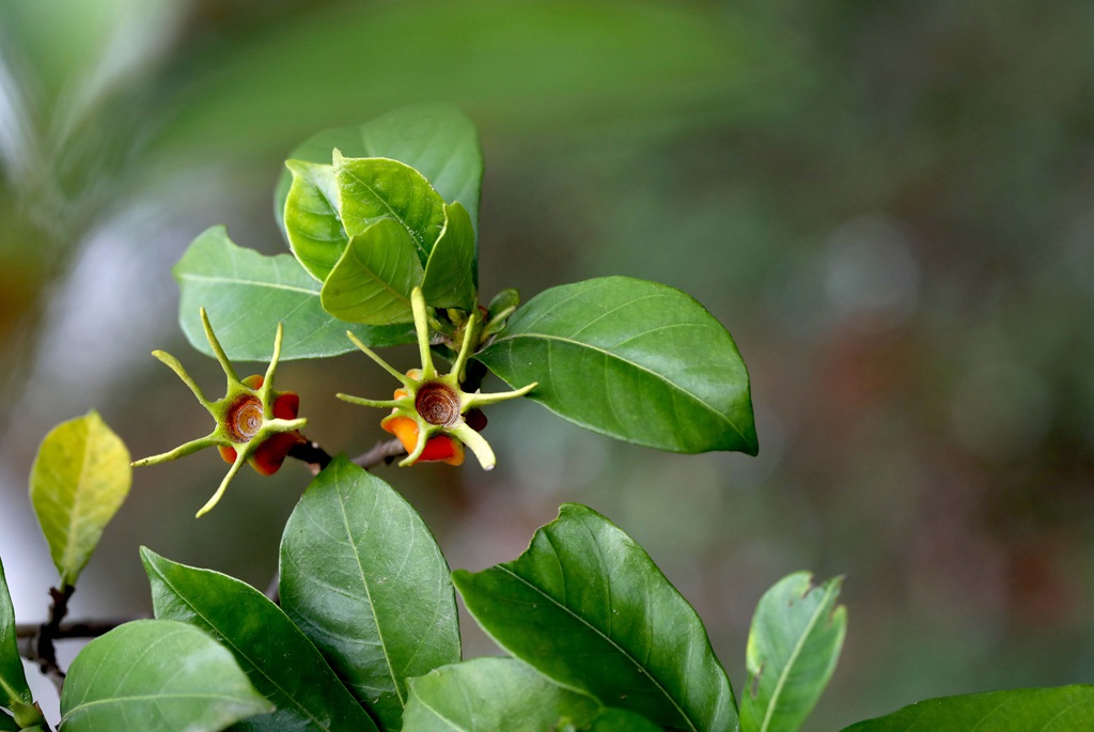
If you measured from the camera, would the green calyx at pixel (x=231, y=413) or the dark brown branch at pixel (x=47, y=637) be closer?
green calyx
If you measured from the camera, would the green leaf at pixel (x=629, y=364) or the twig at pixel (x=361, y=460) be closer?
green leaf
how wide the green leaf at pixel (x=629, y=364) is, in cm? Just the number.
2.4
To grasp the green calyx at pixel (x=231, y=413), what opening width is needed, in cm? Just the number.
3.1
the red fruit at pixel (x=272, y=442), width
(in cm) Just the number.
1.3
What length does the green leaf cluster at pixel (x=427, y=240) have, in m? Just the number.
0.087
